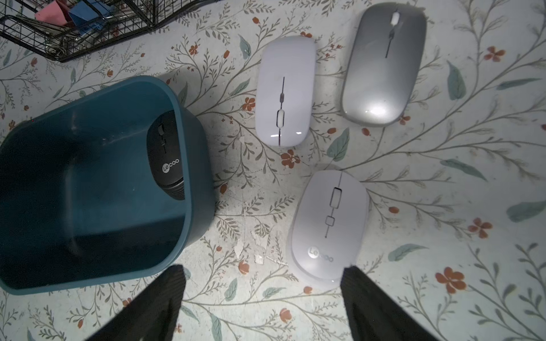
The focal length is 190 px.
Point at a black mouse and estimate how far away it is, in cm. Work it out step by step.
Position in the image: (165, 157)
Edge pixels: (159, 116), (169, 195)
Span in pixels = sqrt((169 - 159)^2 + (195 - 116)^2) = 80 px
Real span: about 8.4 cm
Depth = focal length * real span / span in pixels = 190 * 8.4 / 80 = 19.9 cm
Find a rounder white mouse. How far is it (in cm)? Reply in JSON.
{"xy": [328, 227], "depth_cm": 16.0}
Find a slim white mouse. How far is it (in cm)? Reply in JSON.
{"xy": [284, 91], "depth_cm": 18.8}
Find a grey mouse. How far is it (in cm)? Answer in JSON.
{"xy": [384, 64], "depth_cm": 16.8}
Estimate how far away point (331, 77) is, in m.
0.203
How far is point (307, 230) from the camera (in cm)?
16.4
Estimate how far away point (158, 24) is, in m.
0.263
